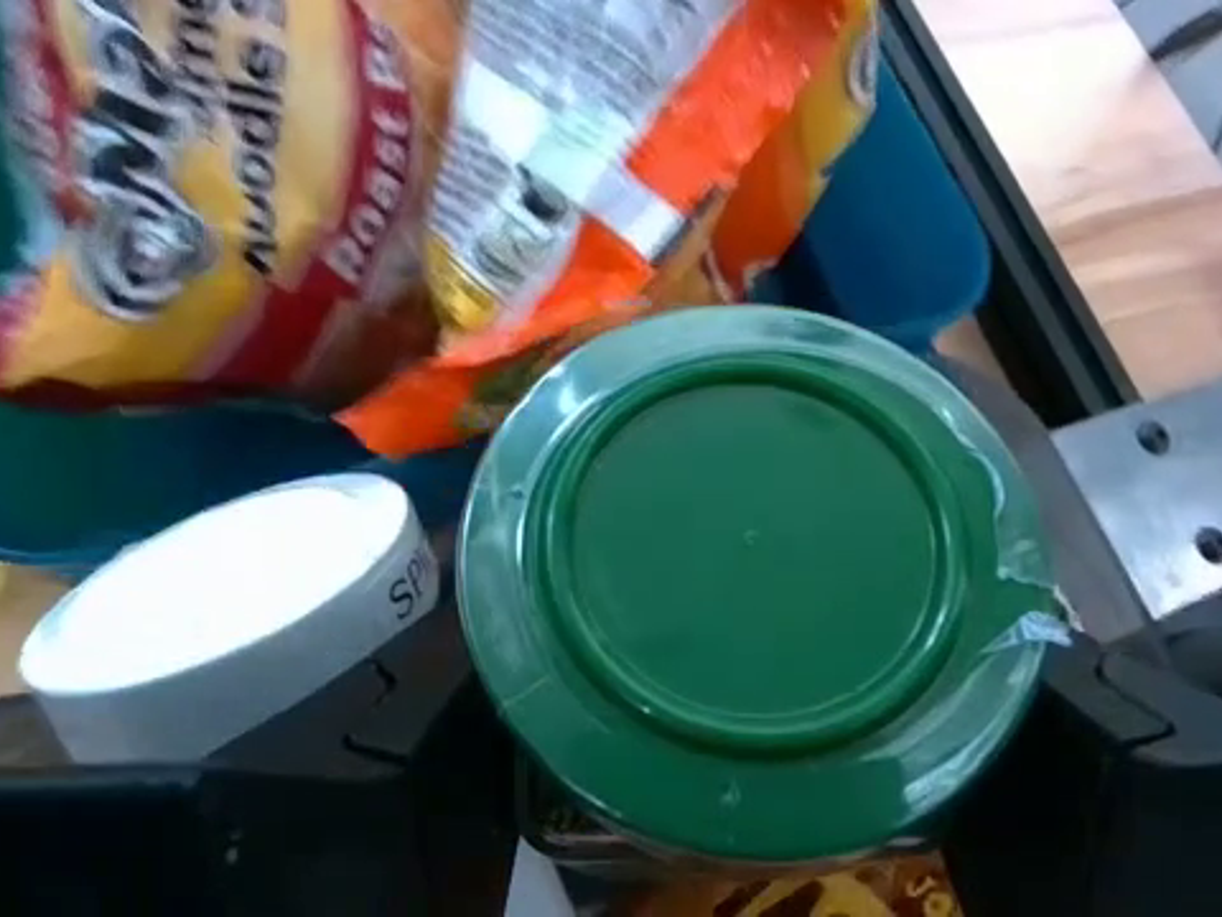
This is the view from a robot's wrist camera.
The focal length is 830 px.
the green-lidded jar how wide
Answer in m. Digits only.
0.045

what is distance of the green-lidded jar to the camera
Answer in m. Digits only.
0.061

